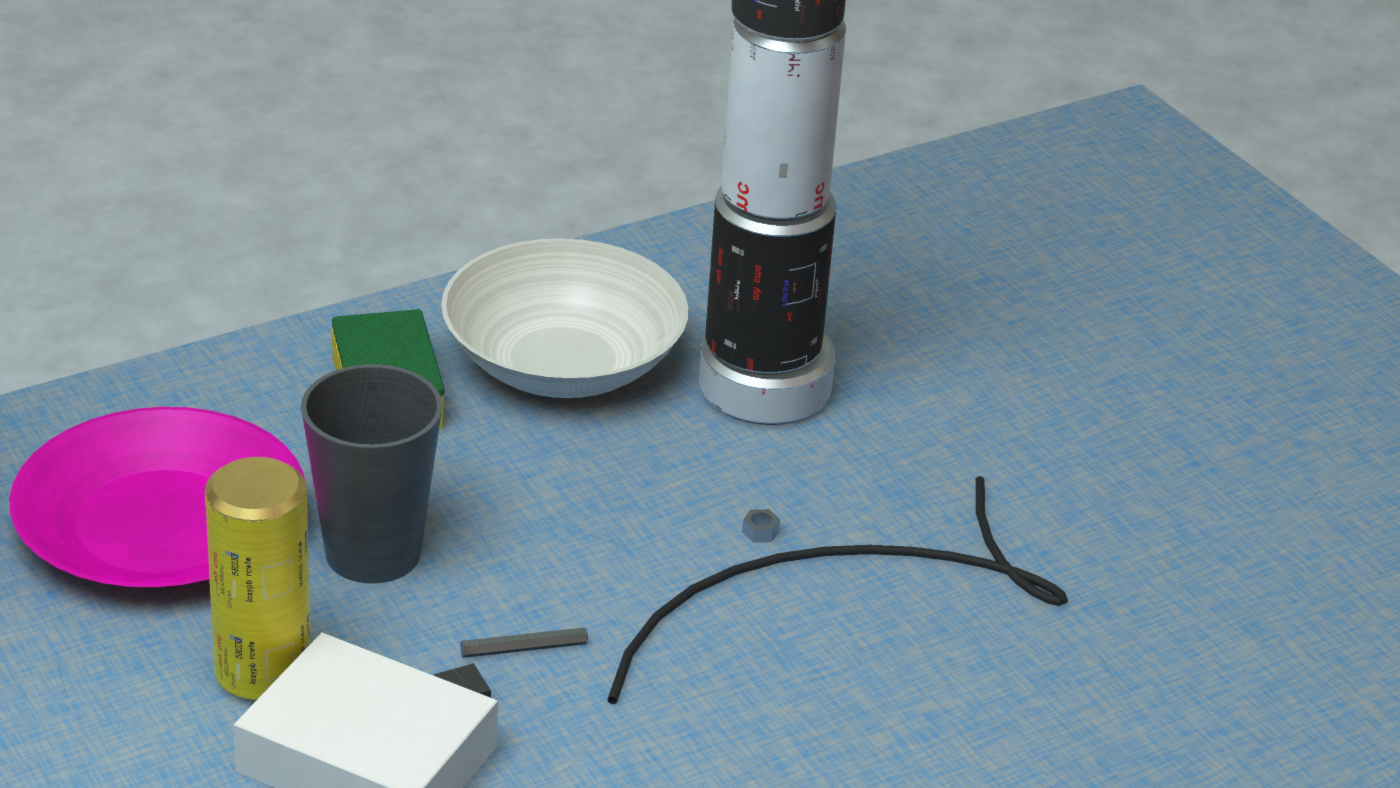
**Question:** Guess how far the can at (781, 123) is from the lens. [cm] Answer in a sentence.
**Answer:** The estimated depth of the can at (781, 123) from the camera is 172 cm.

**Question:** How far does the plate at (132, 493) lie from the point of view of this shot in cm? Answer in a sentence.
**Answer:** The plate at (132, 493) has a depth from the camera of 174 cm.

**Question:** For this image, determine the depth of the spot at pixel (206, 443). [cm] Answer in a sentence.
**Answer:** From where the picture was taken, the spot at pixel (206, 443) is about 177 cm away.

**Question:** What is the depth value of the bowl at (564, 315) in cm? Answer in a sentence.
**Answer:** From where the picture was taken, the bowl at (564, 315) is about 191 cm away.

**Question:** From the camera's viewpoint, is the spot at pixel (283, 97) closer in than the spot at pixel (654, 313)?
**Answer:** No

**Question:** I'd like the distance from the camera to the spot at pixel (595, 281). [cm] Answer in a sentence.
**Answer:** From the lens, the spot at pixel (595, 281) is about 192 cm away.

